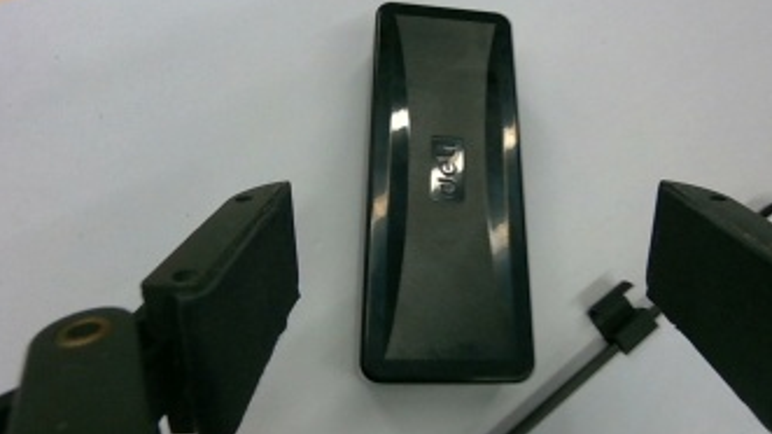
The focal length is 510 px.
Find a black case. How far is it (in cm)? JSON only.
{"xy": [446, 302], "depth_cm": 14.6}
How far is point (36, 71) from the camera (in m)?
0.181
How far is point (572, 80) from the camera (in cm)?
21.4
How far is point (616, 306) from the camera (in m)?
0.176
